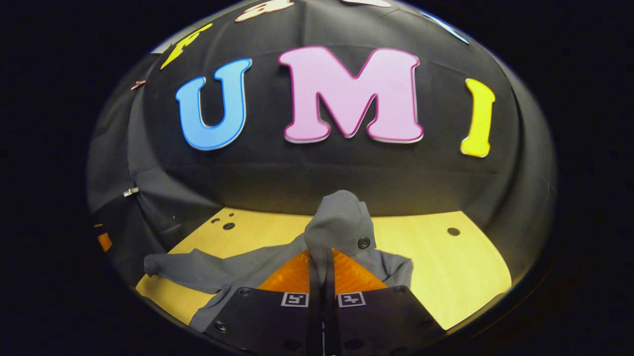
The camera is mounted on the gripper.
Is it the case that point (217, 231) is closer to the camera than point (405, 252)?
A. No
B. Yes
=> A
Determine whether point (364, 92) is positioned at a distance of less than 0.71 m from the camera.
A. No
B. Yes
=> B
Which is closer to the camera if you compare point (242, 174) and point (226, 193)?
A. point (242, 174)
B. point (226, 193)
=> A
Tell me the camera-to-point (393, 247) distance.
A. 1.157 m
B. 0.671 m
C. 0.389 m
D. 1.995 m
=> C
